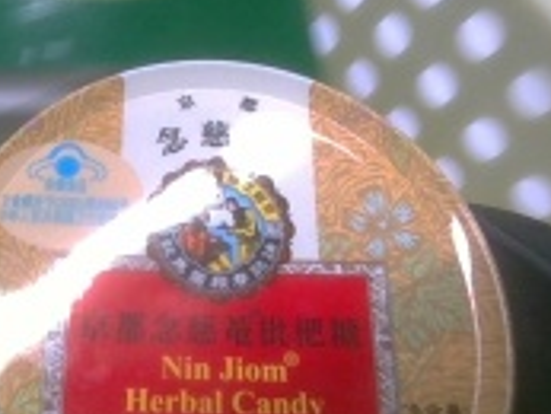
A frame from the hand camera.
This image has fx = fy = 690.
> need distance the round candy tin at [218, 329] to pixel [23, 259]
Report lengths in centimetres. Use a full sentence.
Taking depth into account, the round candy tin at [218, 329] and pixel [23, 259] are 2.2 centimetres apart.
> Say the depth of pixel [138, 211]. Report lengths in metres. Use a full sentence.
Measured from the camera, pixel [138, 211] is 0.074 metres away.
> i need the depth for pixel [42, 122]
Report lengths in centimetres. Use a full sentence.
Relative to the camera, pixel [42, 122] sits at a depth of 7.4 centimetres.
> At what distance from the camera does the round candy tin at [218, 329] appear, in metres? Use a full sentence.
The depth of the round candy tin at [218, 329] is 0.072 metres.
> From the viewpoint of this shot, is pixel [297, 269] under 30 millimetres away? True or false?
false
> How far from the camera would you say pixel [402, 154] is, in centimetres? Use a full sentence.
The range from the camera to pixel [402, 154] is 8.1 centimetres.
